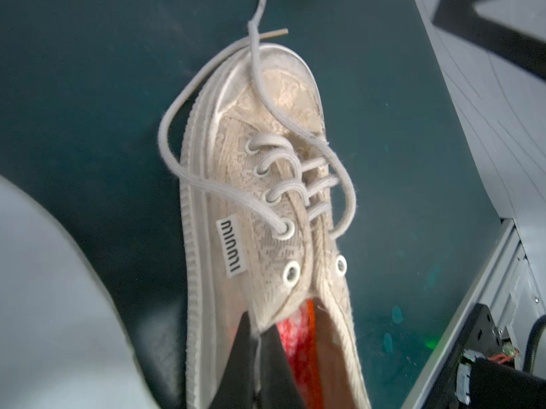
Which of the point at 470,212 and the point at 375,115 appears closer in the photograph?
the point at 375,115

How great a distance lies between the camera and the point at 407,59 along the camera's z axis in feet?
1.071

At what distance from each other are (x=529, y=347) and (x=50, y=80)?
645 mm

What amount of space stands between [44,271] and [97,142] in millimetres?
69

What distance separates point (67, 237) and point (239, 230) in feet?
0.274

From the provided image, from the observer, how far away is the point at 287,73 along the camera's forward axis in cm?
14.1

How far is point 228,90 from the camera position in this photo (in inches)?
4.86

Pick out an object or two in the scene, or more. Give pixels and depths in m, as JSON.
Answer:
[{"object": "insole", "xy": [301, 339], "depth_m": 0.104}, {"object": "shoe", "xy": [251, 212], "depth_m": 0.098}]

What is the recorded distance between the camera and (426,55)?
35.8cm

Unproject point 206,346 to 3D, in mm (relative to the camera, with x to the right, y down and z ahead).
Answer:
(-31, 62, 105)

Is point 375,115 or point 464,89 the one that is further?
point 464,89

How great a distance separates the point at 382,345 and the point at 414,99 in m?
0.287

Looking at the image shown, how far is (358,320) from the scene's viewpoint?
0.711 feet

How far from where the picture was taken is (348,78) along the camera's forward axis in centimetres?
25.3

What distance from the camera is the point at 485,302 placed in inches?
13.61

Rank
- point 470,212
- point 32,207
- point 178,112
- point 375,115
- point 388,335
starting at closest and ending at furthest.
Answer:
point 32,207
point 178,112
point 388,335
point 375,115
point 470,212

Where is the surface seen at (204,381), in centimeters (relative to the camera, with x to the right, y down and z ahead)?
(-3.3, 7.8, 10.7)

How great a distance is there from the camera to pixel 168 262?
0.138 metres
